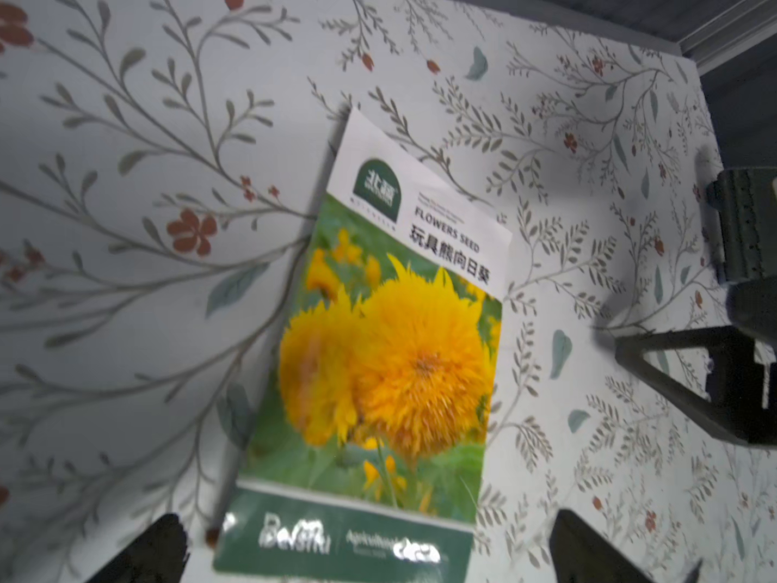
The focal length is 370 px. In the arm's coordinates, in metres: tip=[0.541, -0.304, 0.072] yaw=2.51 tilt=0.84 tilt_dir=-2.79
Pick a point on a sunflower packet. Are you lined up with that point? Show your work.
Sunflower packet: pixel (358, 482)
Where the gripper would land if lowered vertically: (299, 497)
Gap right in the image ≈ 0.026 m
Gap up in the image ≈ 0.002 m
Image right, in the arm's axes = (cos(yaw), sin(yaw)) = (cos(2.51), sin(2.51)) = (-0.807, 0.590)
Image up, in the arm's axes = (-sin(yaw), cos(yaw)) = (-0.590, -0.807)
Move = gap right * image right + gap up * image up = 0.026 * (-0.807, 0.590) + 0.002 * (-0.590, -0.807) = (-0.022, 0.014) m
Goal = tip + move = (0.541, -0.304) + (-0.022, 0.014) = (0.519, -0.290) m
Distance to move = sqrt((-0.022)^2 + 0.014^2) = 0.026 m
Lined up (within 0.02 m)? 0.026 >= 0.02, so no
